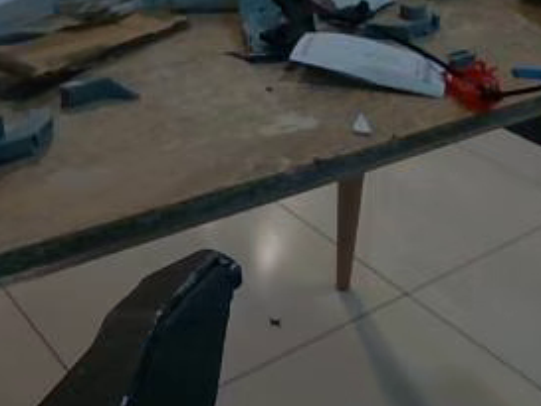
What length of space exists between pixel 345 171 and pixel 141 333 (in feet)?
1.020

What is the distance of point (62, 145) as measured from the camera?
15.17 inches

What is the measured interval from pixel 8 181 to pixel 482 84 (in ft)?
0.840

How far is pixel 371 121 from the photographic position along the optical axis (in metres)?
0.420

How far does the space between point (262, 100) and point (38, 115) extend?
0.373ft

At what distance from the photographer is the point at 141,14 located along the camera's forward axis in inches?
21.56

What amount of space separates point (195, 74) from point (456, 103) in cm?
14.9

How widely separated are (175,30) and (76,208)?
230 millimetres

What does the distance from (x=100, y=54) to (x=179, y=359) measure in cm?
41.2

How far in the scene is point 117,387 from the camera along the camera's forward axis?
0.081m

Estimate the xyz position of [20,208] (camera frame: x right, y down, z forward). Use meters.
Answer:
(-0.094, 0.002, 0.336)

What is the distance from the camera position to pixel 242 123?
412mm

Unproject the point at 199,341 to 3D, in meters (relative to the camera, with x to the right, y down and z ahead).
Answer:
(-0.008, 0.016, 0.096)

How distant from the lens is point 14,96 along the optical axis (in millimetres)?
428

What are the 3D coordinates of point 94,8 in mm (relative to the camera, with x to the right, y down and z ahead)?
(-110, -125, 540)

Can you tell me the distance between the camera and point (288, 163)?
0.375m

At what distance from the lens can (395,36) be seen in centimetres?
54.4

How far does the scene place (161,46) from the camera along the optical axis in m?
0.509
